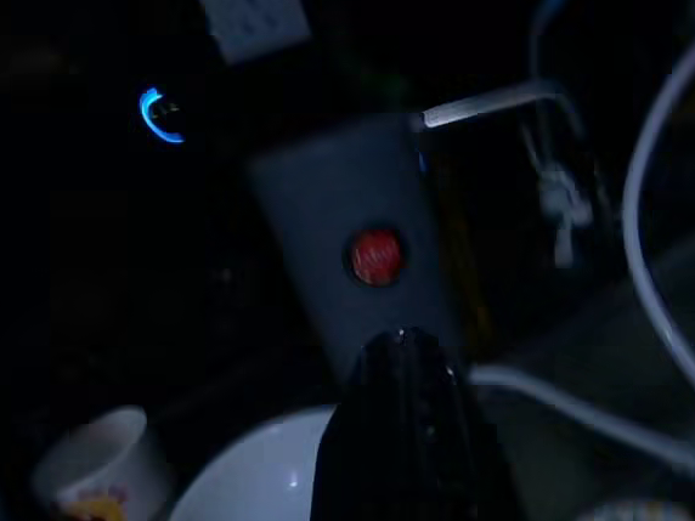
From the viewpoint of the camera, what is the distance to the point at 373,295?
1.373 ft

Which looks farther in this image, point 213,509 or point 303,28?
point 303,28

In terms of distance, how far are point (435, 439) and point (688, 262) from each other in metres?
0.517

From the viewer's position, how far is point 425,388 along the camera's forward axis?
8.0 centimetres

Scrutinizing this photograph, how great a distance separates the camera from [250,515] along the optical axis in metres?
0.338

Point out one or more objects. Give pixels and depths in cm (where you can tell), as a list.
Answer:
- white bowl [258, 481]: 34.7 cm
- grey jug [337, 188]

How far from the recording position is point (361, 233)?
398mm

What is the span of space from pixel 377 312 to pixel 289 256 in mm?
95

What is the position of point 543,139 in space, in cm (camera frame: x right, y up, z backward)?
(21.4, 13.3, -52.5)

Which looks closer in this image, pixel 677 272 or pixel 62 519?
pixel 62 519

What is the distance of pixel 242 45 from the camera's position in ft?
1.405

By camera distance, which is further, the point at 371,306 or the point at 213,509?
the point at 371,306

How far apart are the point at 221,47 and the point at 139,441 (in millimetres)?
327

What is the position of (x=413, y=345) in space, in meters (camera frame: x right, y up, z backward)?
(0.013, -0.016, -0.094)

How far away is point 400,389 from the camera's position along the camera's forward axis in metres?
0.080

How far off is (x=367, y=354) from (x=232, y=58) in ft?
1.310

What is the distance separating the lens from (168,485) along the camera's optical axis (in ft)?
1.271

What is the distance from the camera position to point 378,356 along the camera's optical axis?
92mm
